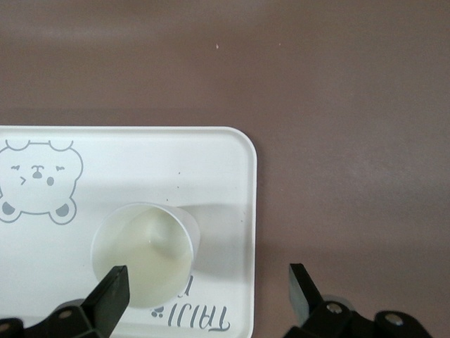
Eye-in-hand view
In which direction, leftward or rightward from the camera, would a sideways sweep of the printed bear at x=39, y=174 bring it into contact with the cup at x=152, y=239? rightward
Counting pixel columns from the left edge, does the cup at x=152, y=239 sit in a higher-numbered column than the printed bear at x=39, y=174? yes
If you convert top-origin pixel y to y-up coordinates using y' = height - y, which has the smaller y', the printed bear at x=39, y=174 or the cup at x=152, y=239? the cup
